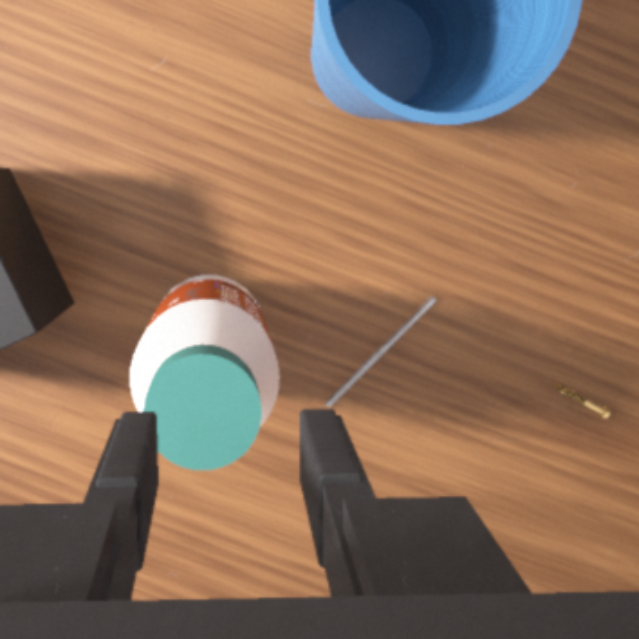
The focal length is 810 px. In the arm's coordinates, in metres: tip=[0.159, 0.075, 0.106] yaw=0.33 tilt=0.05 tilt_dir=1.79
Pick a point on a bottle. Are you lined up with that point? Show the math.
Bottle: at (206, 372)
Where the gripper would land: (227, 404)
Error right in the image ≈ -0.005 m
Error up in the image ≈ 0.008 m
Image right, in the arm's axes = (cos(yaw), sin(yaw)) = (cos(0.33), sin(0.33)) = (0.946, 0.324)
Image up, in the arm's axes = (-sin(yaw), cos(yaw)) = (-0.324, 0.946)
Move = error right · image right + error up · image up = -0.005 · (0.946, 0.324) + 0.008 · (-0.324, 0.946) = (-0.007, 0.006) m
Goal = tip + move = (0.159, 0.075) + (-0.007, 0.006) = (0.152, 0.081) m
Distance to move = √((-0.007)² + 0.006²) = 0.009 m
Lined up (within 0.02 m)? 0.009 < 0.02, so yes
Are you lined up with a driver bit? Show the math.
Driver bit: at (379, 351)
Where the gripper would land: (227, 404)
Error right in the image ≈ 0.062 m
Error up in the image ≈ -0.012 m (measured parallel to the ground, though from here the point appears above the landing spot)
Image right, in the arm's axes = (cos(yaw), sin(yaw)) = (cos(0.33), sin(0.33)) = (0.946, 0.324)
Image up, in the arm's axes = (-sin(yaw), cos(yaw)) = (-0.324, 0.946)
Move = error right · image right + error up · image up = 0.062 · (0.946, 0.324) + (-0.012) · (-0.324, 0.946) = (0.063, 0.009) m
Goal = tip + move = (0.159, 0.075) + (0.063, 0.009) = (0.222, 0.084) m
Distance to move = √(0.063² + 0.009²) = 0.064 m
Lined up (within 0.02 m)? 0.064 ≥ 0.02, so no
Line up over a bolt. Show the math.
Bolt: at (582, 399)
Where the gripper would land: (227, 404)
Error right in the image ≈ 0.143 m
Error up in the image ≈ -0.033 m
Image right, in the arm's axes = (cos(yaw), sin(yaw)) = (cos(0.33), sin(0.33)) = (0.946, 0.324)
Image up, in the arm's axes = (-sin(yaw), cos(yaw)) = (-0.324, 0.946)
Move = error right · image right + error up · image up = 0.143 · (0.946, 0.324) + (-0.033) · (-0.324, 0.946) = (0.146, 0.015) m
Goal = tip + move = (0.159, 0.075) + (0.146, 0.015) = (0.305, 0.090) m
Distance to move = √(0.146² + 0.015²) = 0.147 m
Lined up before moving (within 0.02 m)? 0.147 ≥ 0.02, so no
